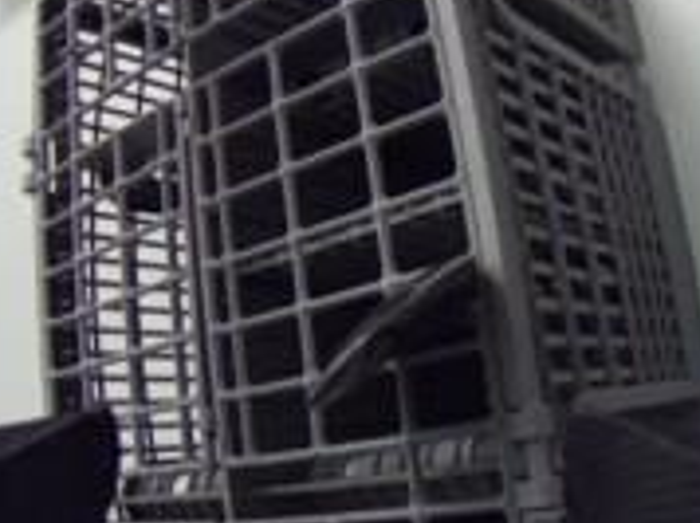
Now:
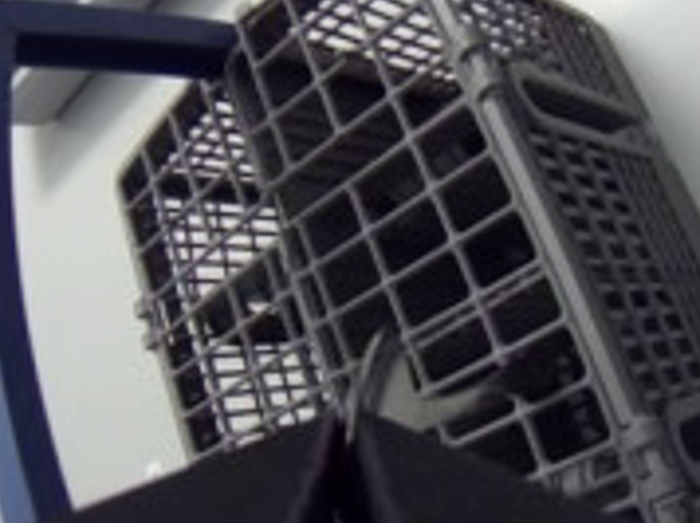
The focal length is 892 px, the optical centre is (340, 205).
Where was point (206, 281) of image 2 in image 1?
[100, 128]
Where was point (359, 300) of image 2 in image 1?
[254, 184]
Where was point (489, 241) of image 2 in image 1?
[408, 144]
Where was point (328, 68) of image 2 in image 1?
out of view
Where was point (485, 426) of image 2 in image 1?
[353, 367]
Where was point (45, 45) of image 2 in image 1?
out of view
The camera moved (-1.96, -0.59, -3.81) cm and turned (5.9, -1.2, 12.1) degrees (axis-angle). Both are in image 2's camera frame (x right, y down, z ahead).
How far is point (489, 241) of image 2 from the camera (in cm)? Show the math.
In image 1: (408, 144)
Lens distortion: small
Corrected for the turn = (408, 144) rotated by (-5.9, 1.2, -12.1) degrees = (422, 220)
Disparity in x = 422 − 489 = -67 px
Pixels from centre = 422 − 340 = 82 px
Depth = (focal length × move right − pixels from centre × move ahead) ÷ disparity = (892 × (-1.96) − 82 × (-3.81)) ÷ (-67) = (-1748.32 − (-312.42)) ÷ (-67) = -1435.9 ÷ (-67) = 21.4 cm
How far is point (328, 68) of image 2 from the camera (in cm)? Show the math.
In image 1: out of view, so can't triangulate
Estimated depth ≈ 24.6 cm
